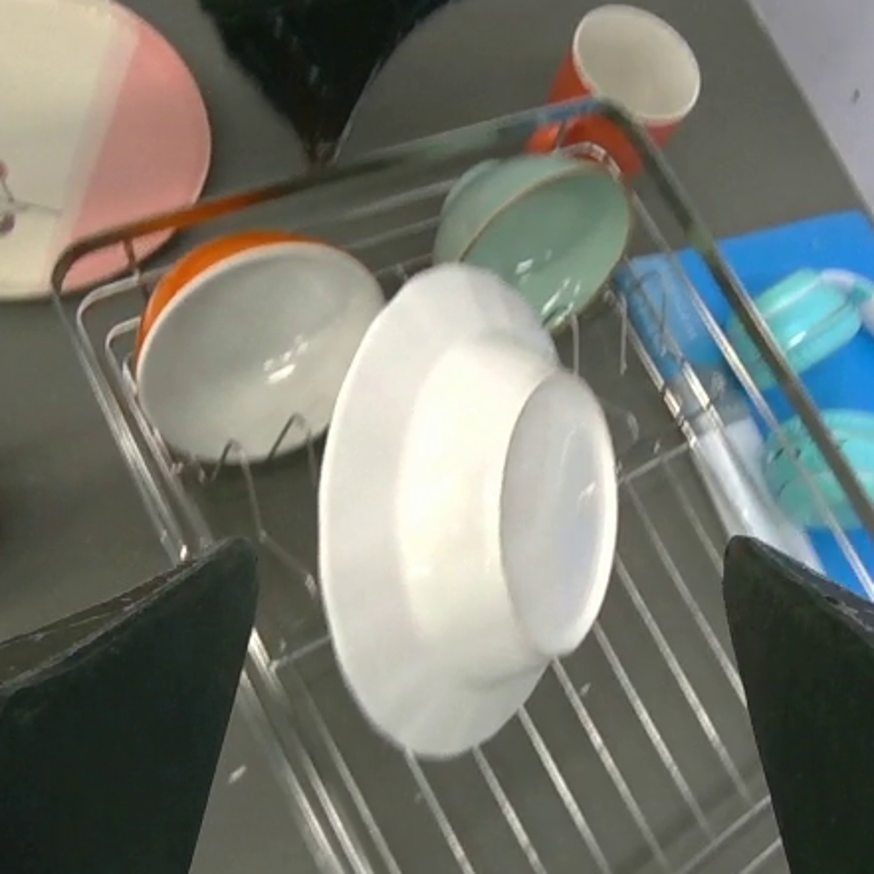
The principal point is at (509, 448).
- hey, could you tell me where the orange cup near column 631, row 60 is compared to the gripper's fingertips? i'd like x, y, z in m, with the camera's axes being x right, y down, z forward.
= 0.082, -0.268, 0.344
